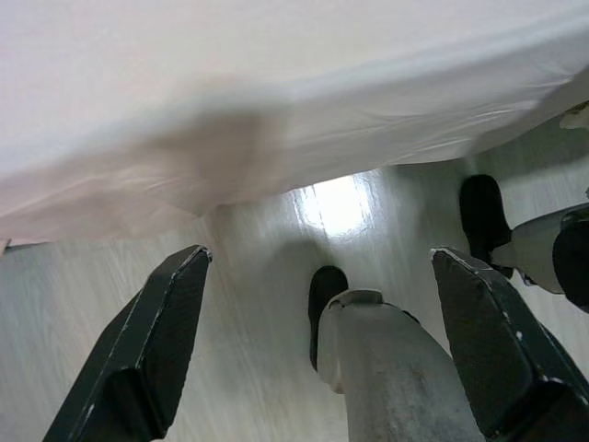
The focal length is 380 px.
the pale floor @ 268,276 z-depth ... 662 millimeters
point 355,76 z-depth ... 216 millimeters
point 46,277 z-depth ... 663 millimeters
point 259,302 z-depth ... 664 millimeters
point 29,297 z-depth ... 668 millimeters
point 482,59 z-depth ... 220 millimeters
